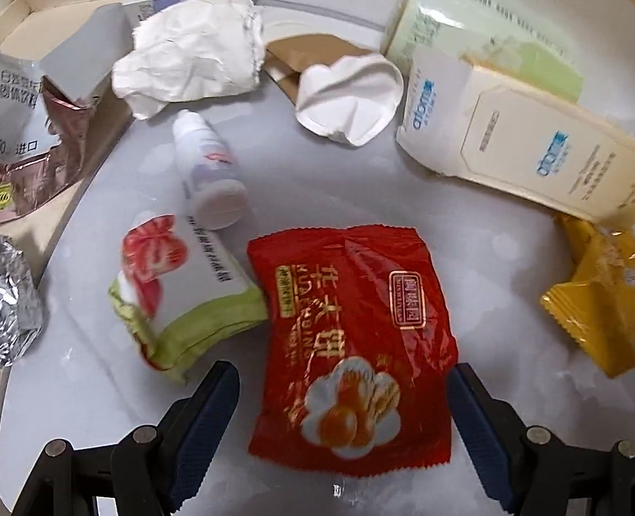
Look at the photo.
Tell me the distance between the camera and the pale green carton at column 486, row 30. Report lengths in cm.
11.5 cm
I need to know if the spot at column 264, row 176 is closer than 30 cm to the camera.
yes
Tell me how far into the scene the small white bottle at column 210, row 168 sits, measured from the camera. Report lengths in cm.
12.8 cm
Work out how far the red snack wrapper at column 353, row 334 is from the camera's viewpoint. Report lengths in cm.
11.4 cm
